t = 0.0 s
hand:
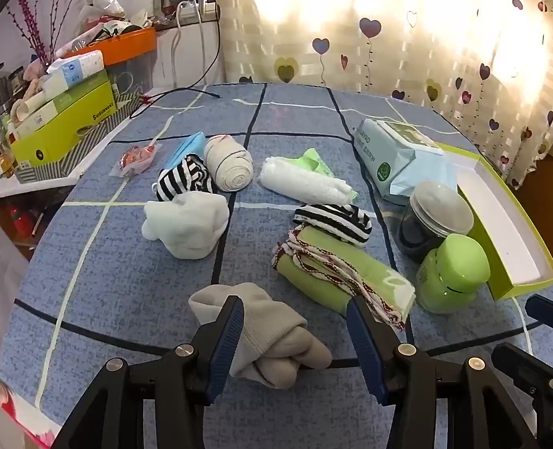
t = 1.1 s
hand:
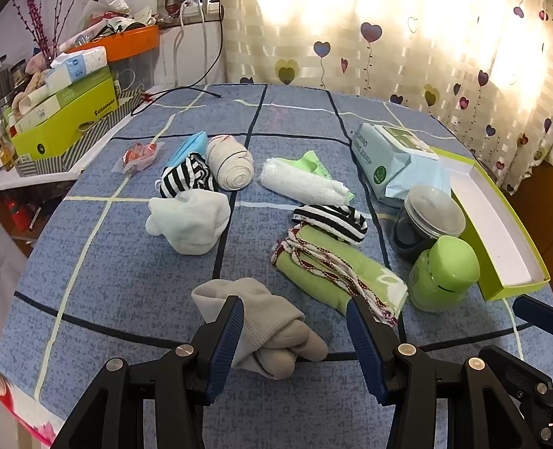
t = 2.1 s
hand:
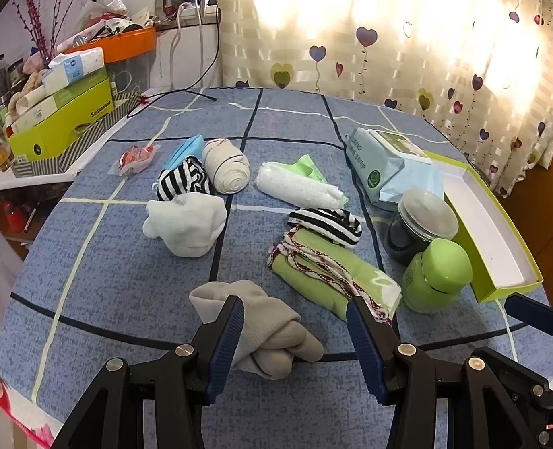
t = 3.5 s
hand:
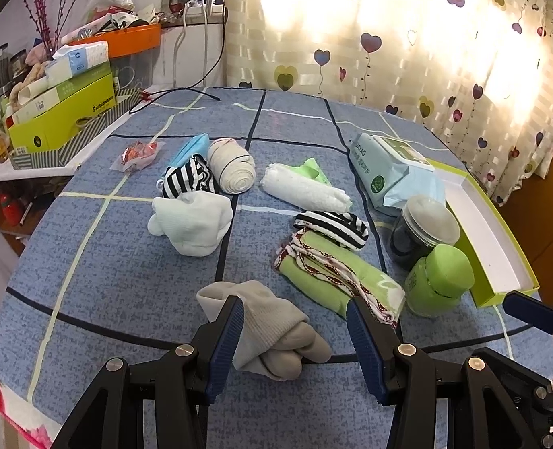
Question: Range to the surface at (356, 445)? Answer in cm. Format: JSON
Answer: {"estimate_cm": 11.8}

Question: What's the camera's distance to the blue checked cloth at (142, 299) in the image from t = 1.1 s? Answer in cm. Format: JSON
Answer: {"estimate_cm": 18.9}

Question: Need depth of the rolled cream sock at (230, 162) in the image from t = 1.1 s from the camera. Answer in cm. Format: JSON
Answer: {"estimate_cm": 26.3}

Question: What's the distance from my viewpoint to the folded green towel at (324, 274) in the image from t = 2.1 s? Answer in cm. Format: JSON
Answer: {"estimate_cm": 18.9}

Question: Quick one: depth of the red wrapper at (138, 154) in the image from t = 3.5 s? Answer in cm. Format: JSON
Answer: {"estimate_cm": 29.4}

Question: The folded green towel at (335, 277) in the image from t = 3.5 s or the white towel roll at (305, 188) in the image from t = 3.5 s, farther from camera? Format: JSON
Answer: {"estimate": "white towel roll"}

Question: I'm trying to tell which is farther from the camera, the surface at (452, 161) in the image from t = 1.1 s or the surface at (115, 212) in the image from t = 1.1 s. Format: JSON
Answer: {"estimate": "surface at (452, 161) in the image from t = 1.1 s"}

